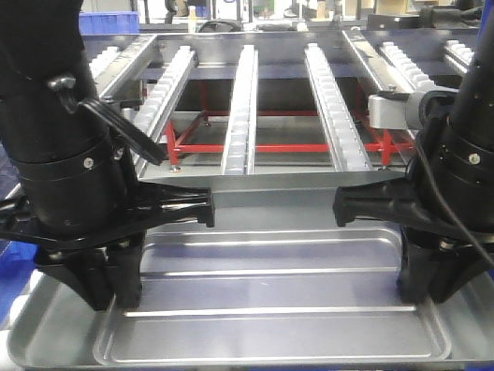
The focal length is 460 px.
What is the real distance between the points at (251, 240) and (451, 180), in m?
0.19
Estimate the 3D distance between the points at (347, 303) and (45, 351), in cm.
21.9
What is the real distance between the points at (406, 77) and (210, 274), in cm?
69.1
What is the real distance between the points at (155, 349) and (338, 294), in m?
0.14
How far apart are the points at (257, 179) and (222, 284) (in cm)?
16.5
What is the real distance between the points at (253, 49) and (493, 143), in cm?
94.3
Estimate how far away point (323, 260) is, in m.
0.39
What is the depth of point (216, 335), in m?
0.32
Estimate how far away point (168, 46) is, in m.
1.10
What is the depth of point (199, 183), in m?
0.50
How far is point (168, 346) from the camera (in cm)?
31.6
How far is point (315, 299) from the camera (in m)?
0.35
